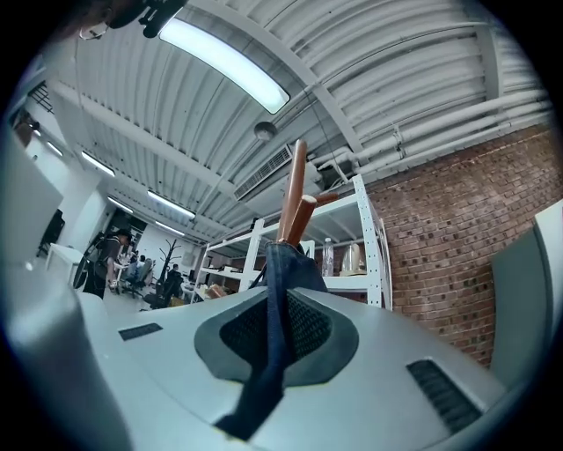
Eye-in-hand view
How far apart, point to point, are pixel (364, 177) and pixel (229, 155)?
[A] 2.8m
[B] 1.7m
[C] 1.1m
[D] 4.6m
B
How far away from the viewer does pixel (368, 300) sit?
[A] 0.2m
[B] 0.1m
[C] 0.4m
C
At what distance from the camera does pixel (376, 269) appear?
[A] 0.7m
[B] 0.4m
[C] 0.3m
B
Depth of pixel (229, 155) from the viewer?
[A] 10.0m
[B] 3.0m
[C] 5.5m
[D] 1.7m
D
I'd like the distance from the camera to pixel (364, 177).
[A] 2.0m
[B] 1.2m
B
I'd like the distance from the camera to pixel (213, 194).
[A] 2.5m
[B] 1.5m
A
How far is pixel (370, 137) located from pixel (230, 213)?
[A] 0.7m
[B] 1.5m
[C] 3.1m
C
